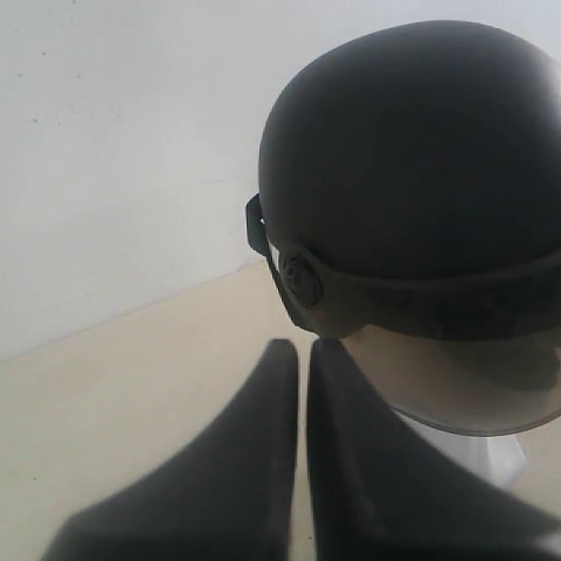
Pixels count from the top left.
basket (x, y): basket not found
gripper translation to the helmet located at x=436, y=164: right: 52 mm, up: 24 mm, forward: 134 mm
